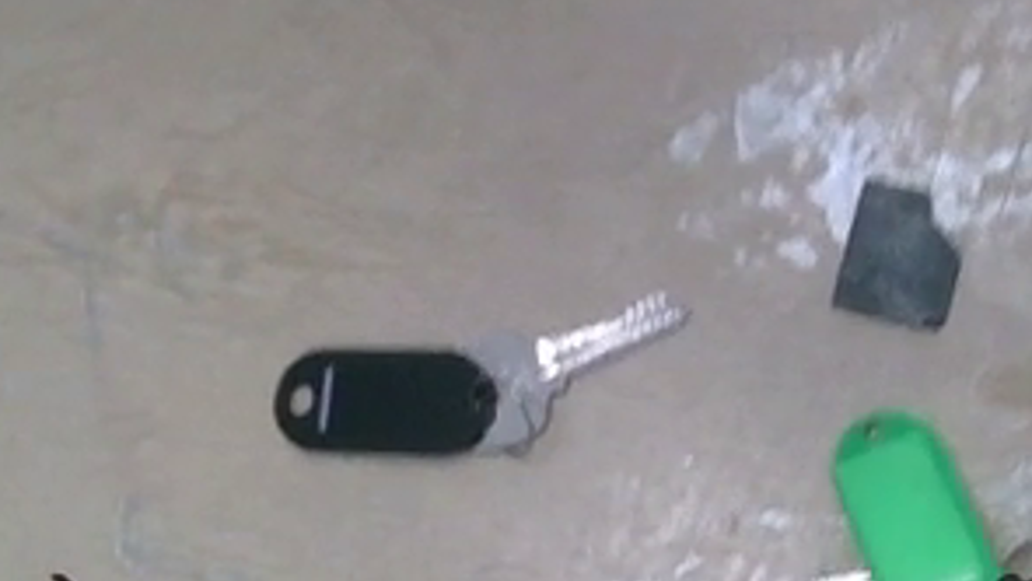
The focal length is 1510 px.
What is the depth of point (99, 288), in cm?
33.7
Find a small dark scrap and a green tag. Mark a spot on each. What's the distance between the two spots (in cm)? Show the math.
Small dark scrap: pixel (900, 257), depth ~ 29.3 cm
Green tag: pixel (911, 516), depth ~ 27.7 cm
Gap across the image ~ 4.9 cm
Depth gap = 29.3 - 27.7 = 1.6 cm
Distance = sqrt(gap across the image**2 + depth gap**2) = sqrt(4.9**2 + 1.6**2) = 5.2 cm
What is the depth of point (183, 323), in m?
0.330
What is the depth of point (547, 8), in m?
0.323
